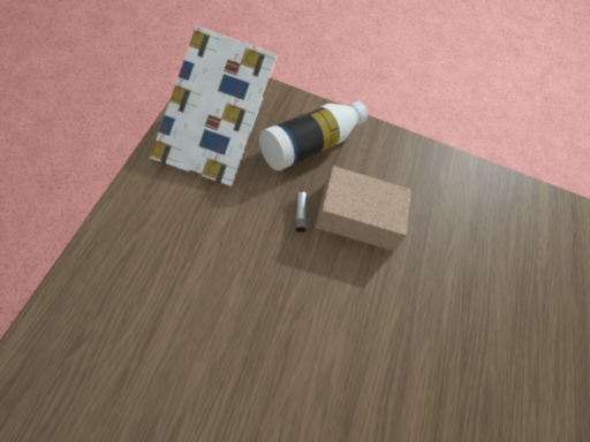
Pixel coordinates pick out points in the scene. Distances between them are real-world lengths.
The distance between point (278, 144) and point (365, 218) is 136 millimeters.
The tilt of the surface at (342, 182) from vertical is 90°.
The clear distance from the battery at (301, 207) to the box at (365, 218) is 11 millimeters.
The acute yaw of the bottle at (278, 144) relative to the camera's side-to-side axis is 36°.
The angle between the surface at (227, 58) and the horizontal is 34°.
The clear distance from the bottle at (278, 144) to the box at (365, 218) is 34 millimeters.
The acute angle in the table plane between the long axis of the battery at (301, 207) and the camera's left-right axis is 89°.
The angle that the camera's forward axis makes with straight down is 34°.
